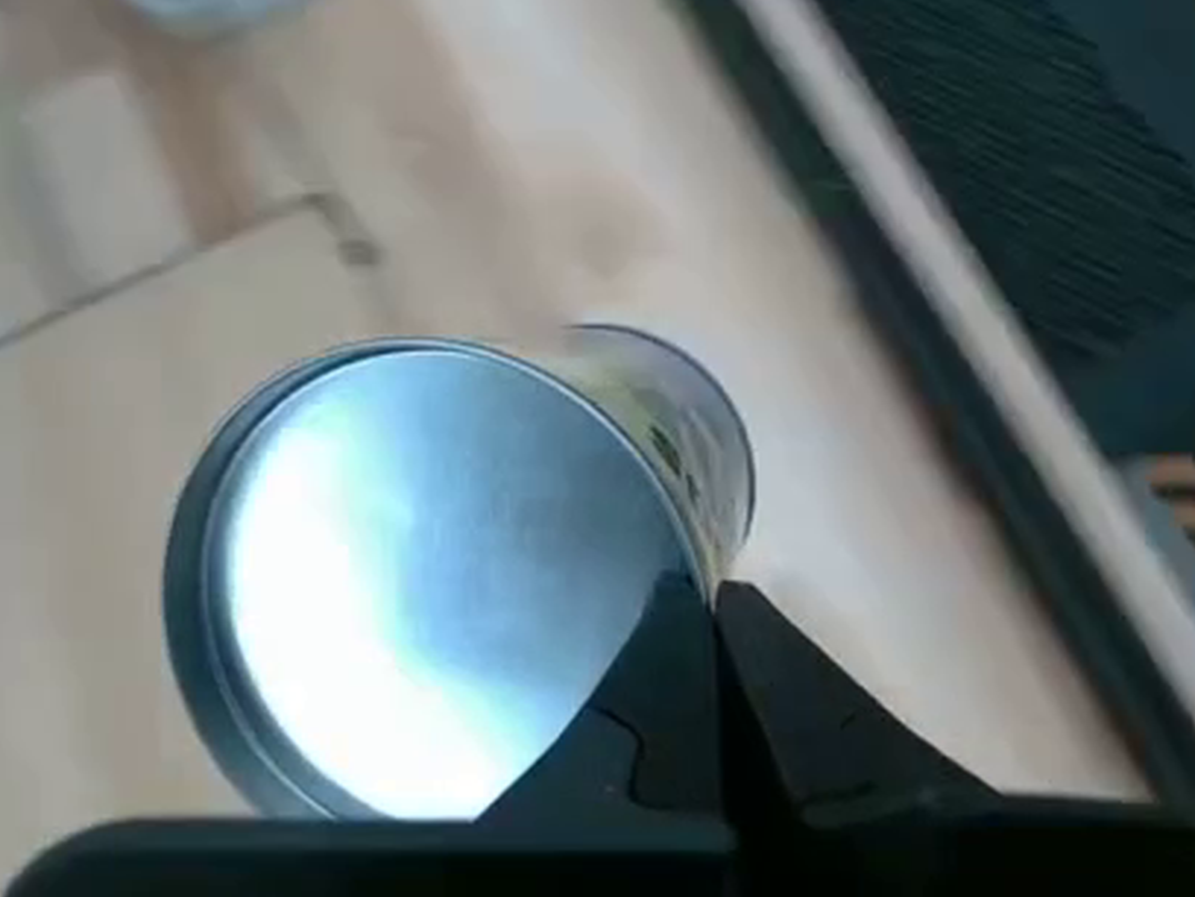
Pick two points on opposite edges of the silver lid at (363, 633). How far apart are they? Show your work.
True size ≈ 6.6 cm
Opposite edges: (245, 787), (556, 387)
Apparent size = √((556 − 245)² + (787 − 387)²) = 507 px
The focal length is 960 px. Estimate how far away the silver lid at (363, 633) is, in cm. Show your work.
Depth = focal length × true size / apparent size = 960 × 6.6 / 507 = 12.5 cm
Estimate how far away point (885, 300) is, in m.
0.358
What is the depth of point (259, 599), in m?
0.126
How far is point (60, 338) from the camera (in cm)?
34.9
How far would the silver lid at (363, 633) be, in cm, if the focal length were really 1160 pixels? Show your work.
Depth = focal length × true size / apparent size = 1160 × 6.6 / 507 = 15.1 cm
